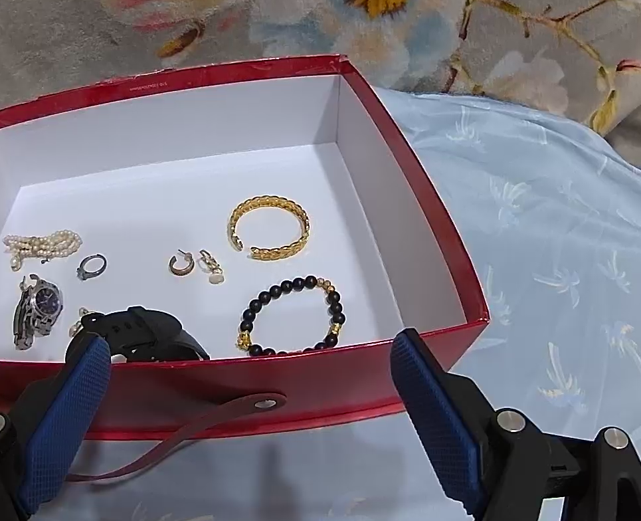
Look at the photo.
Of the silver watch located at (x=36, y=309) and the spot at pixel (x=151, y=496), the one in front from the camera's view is the spot at pixel (x=151, y=496).
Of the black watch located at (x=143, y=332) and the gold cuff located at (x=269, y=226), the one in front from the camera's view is the black watch.
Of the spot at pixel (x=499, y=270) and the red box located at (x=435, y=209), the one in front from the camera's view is the red box located at (x=435, y=209).
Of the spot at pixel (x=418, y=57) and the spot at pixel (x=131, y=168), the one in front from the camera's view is the spot at pixel (x=131, y=168).
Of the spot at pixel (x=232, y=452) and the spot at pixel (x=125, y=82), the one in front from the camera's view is the spot at pixel (x=232, y=452).
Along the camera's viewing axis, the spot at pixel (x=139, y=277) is 27.0 cm out.
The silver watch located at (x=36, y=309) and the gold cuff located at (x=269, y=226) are 18.1 cm apart.
